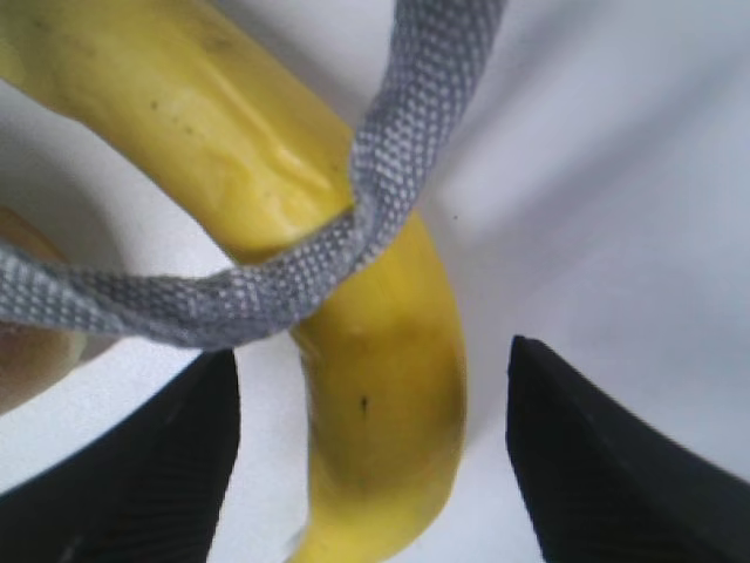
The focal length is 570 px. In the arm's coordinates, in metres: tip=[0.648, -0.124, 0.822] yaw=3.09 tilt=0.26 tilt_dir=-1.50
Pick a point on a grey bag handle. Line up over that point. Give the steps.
Grey bag handle: pixel (268, 282)
Going straight down, the gripper lands at: (372, 381)
Offset right in the picture: about -0.018 m
Offset up in the picture: about 0.024 m
Picture right, in the arm's axes = (cos(yaw), sin(yaw)) = (cos(3.09), sin(3.09)) = (-0.999, 0.052)
Picture up, in the arm's axes = (-sin(yaw), cos(yaw)) = (-0.052, -0.999)
Move = offset right * picture right + offset up * picture up = -0.018 * (-0.999, 0.052) + 0.024 * (-0.052, -0.999) = (0.017, -0.025) m
New position = tip + move = (0.648, -0.124) + (0.017, -0.025) = (0.665, -0.149) m
Length of the move = sqrt(0.017^2 + (-0.025)^2) = 0.030 m
Lined up before moving (within 0.02 m)? 0.030 >= 0.02, so no
